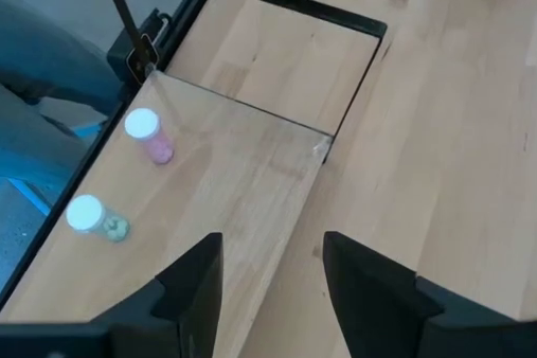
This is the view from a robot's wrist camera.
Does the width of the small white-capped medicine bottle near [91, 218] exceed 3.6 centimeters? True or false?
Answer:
False.
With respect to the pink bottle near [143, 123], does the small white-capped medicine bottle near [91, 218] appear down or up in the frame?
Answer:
down
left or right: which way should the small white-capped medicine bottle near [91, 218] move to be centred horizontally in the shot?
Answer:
right
